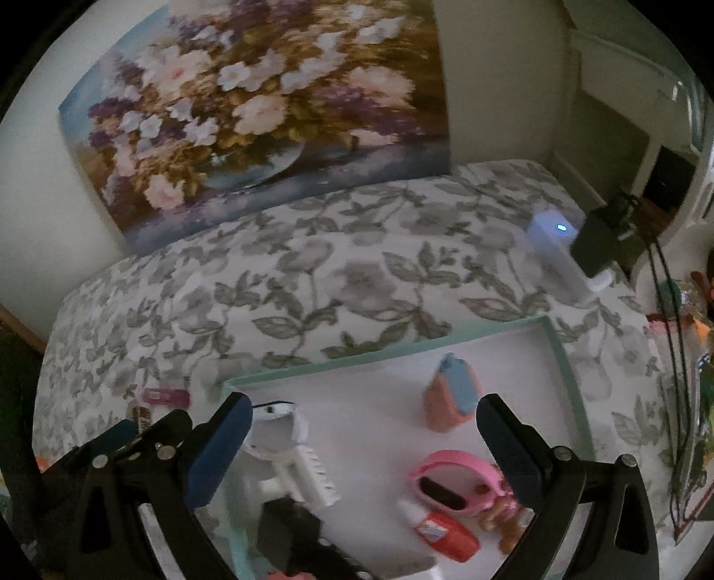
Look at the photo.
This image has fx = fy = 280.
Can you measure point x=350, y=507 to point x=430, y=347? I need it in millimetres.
145 millimetres

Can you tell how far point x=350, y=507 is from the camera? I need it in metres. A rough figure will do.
0.18 metres

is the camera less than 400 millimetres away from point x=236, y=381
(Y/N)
Y

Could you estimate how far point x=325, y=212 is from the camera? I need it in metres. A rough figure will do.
0.35 metres

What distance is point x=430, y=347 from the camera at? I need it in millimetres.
213 millimetres

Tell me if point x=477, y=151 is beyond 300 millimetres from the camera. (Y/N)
Y

